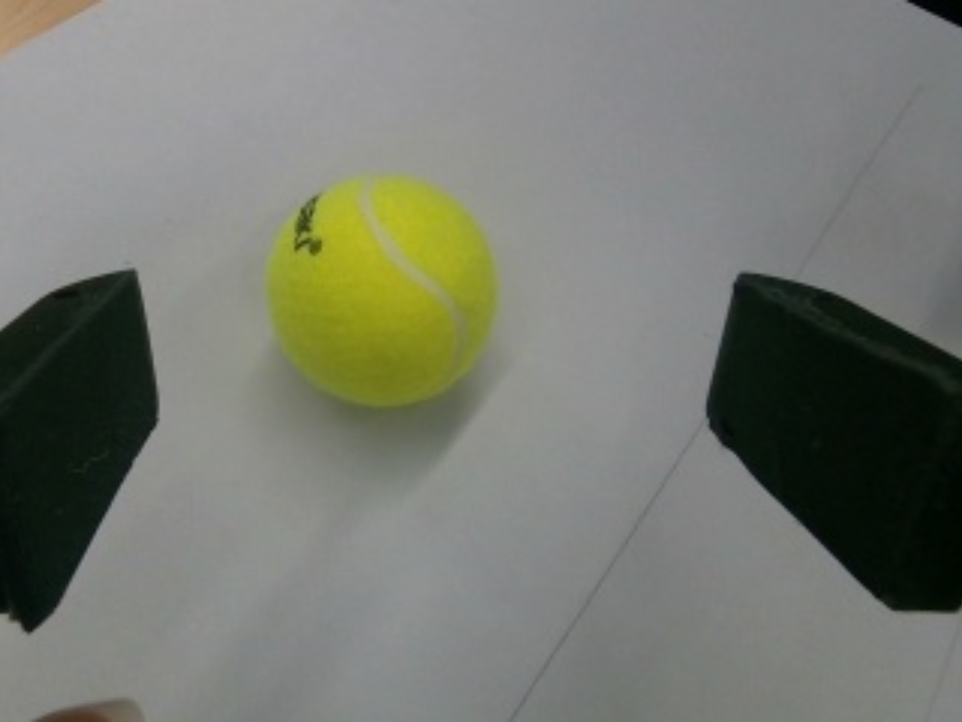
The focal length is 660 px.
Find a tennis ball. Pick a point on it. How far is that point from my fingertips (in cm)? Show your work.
Where the fingertips would meet: at (419, 333), depth ≈ 10.8 cm
Tennis ball: at (380, 263), depth ≈ 15.8 cm
Ahead = object depth - fingertip depth = 15.8 - 10.8 = 5.0 cm
Right of the fingertips ≈ -0.7 cm
Down from the fingertips ≈ -1.9 cm
Straight-line distance = √(ahead² + right² + down²) = √(5.0² + (-0.7)² + (-1.9)²) = 5.4 cm
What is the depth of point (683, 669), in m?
0.183
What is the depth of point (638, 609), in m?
0.190
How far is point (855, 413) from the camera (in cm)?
7.2
